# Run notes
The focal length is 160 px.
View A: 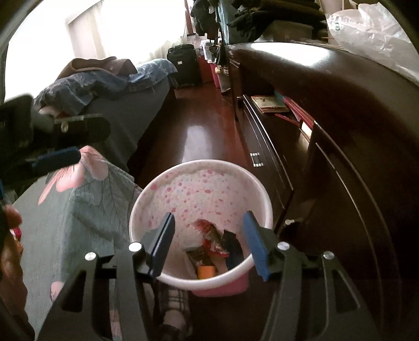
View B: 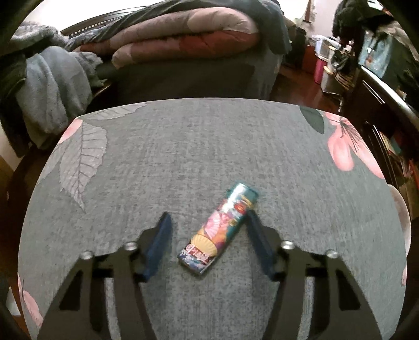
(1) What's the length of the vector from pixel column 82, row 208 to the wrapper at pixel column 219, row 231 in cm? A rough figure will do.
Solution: 14 centimeters
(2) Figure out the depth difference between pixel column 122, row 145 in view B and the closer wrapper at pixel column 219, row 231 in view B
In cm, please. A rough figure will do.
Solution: 7 centimeters
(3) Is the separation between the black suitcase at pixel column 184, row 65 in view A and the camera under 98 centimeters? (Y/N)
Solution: N
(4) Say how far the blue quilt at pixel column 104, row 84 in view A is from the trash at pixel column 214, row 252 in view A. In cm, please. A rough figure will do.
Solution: 83 centimeters
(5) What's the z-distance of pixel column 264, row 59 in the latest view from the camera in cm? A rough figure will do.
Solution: 36 centimeters
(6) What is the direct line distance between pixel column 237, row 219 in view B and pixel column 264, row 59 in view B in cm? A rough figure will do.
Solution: 46 centimeters
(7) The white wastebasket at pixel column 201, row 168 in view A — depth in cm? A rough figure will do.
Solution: 30 centimeters
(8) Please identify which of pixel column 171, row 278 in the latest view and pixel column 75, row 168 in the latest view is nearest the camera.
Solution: Pixel column 171, row 278 in the latest view
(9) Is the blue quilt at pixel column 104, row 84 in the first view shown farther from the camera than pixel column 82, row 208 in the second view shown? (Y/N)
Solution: Y
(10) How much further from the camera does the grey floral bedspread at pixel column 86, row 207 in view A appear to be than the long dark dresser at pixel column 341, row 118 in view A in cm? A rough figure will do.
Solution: 9 centimeters
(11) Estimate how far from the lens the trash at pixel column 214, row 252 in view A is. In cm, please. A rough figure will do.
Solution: 35 centimeters
